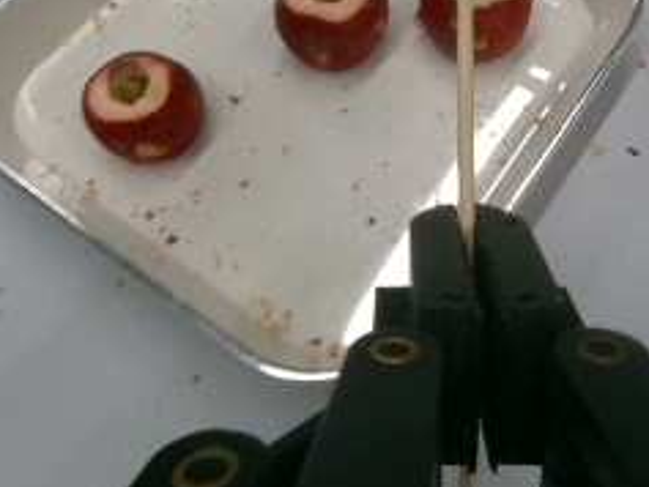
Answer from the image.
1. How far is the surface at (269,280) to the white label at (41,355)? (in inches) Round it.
no white label visible
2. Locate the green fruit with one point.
not found
3. The surface at (554,441) and the fruit at (329,9): distance? (in inches) Round it.
5
